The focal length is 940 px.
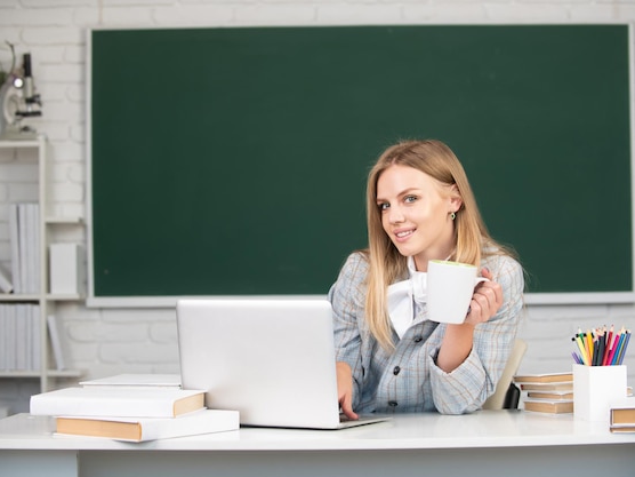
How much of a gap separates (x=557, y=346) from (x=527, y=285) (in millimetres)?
272

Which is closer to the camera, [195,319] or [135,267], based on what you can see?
[195,319]

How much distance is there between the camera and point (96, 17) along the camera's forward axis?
384 cm

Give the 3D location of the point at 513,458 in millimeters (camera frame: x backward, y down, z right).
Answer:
(-1578, 368, 328)

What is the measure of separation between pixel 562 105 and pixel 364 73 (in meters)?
0.81

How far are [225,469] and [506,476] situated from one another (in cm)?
47

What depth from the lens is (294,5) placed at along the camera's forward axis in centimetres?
382

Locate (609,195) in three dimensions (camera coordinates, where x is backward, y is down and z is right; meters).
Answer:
(-3.77, -0.17, 1.17)

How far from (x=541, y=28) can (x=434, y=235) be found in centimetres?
203

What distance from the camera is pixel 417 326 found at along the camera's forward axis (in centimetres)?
205

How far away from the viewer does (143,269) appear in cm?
378

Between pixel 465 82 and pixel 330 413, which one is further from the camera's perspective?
pixel 465 82

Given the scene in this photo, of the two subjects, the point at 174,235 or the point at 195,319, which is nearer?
the point at 195,319

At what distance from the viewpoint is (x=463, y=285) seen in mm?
1536

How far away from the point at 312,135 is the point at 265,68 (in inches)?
13.1

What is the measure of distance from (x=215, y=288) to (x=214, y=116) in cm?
70

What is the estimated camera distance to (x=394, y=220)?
6.64 ft

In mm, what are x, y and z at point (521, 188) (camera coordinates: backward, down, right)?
(-3794, -203, 822)

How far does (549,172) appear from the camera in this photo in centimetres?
380

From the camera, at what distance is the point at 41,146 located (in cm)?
369

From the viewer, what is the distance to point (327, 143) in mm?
3816
